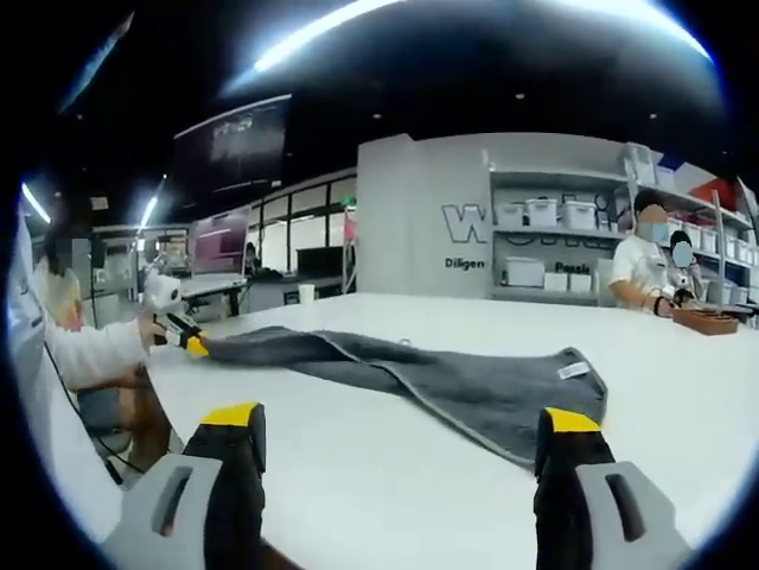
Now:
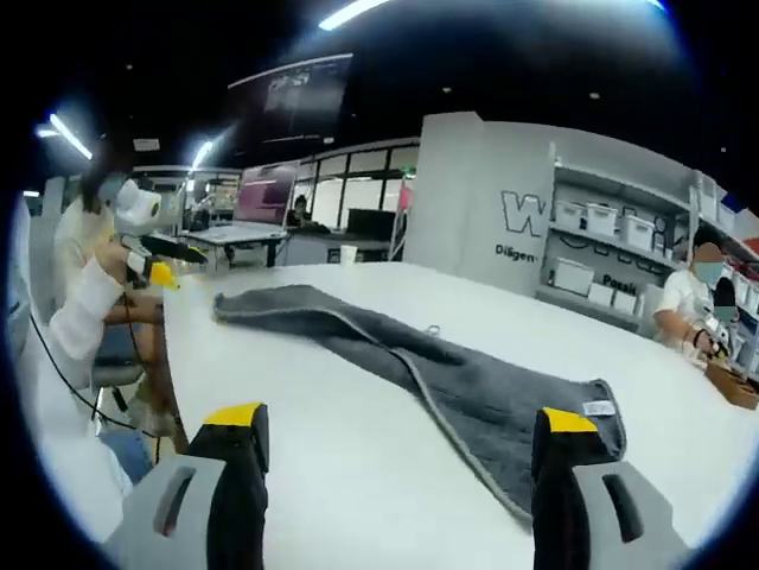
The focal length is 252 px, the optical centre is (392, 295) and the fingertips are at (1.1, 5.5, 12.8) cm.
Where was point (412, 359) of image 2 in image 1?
[393, 367]
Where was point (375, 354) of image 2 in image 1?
[358, 370]
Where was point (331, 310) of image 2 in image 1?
[315, 333]
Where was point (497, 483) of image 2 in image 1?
[497, 444]
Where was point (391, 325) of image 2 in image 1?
[369, 343]
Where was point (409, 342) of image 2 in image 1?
[388, 354]
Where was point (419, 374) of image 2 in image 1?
[403, 377]
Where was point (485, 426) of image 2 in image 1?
[472, 406]
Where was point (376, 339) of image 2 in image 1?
[356, 357]
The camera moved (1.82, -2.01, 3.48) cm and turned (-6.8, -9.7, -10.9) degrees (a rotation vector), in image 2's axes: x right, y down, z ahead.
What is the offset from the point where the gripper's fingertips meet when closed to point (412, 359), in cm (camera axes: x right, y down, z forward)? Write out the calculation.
In image 1: (393, 367)
Lens distortion: small
Corrected for the turn = (393, 367) rotated by (6.8, 9.7, 10.9) degrees = (425, 339)
Parallax in y = 339 - 359 = -20 px
Pixels from centre = 339 - 295 = 44 px
Depth = (focal length * move down - pixels from centre * move ahead) / parallax = (252 * (-2.01) - 44 * 3.48) / (-20) = (-506.52 - 153.12) / (-20) = -659.64 / (-20) = 33.0 cm
Right of the camera = (x - centre x) * depth / focal length = (412 - 392) * 33.0 / 252 = 2.6 cm
Down from the camera = (y - centre y) * depth / focal length = (359 - 295) * 33.0 / 252 = 8.4 cm
Offset = (right, down, depth) - fingertips = (2.6, 8.4, 33.0) - (1.1, 5.5, 12.8) = (1.5, 2.9, 20.2) cm
Between the fingers? no
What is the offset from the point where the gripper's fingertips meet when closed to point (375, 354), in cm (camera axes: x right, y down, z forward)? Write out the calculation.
In image 1: (358, 370)
Lens distortion: too large to triangulate
Depth by eye ≈ 35.4 cm
Right of the camera ≈ -2.5 cm
Down from the camera ≈ 8.4 cm
Offset = (right, down, depth) - fingertips = (-2.5, 8.4, 35.4) - (1.1, 5.5, 12.8) = (-3.6, 2.9, 22.6) cm
Between the fingers? no
